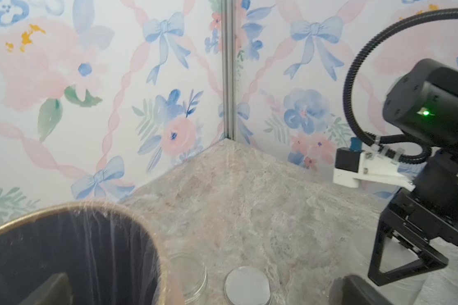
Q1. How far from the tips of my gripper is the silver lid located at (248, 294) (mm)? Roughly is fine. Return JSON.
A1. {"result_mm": 444}

